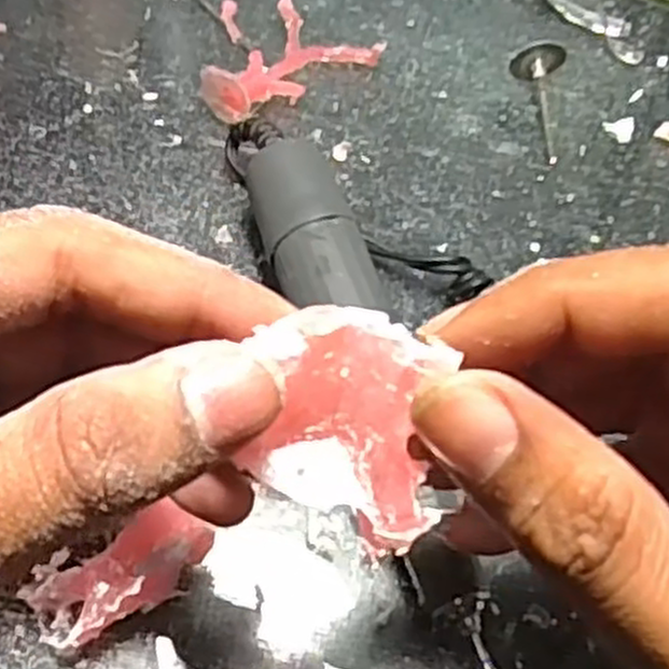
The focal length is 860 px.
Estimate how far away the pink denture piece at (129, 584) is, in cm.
20.4
